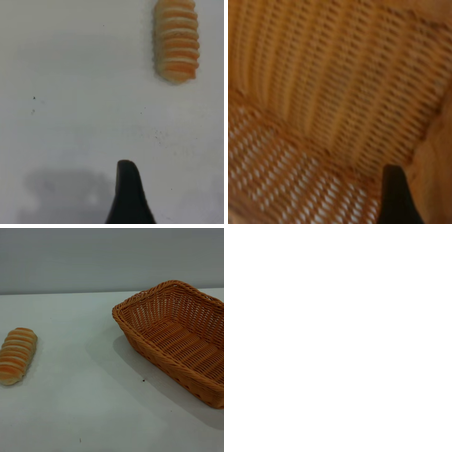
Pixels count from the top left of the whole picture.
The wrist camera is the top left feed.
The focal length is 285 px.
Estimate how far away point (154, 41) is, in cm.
46.3
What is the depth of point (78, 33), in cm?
46.6
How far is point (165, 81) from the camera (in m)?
0.449
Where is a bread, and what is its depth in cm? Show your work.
Pixel: (176, 40)
Edges: (153, 42), (198, 42)
Span in pixels = 198 - 153 = 45 px
Real span: about 6.8 cm
Distance = focal length * real span / span in pixels = 285 * 6.8 / 45 = 43.1 cm
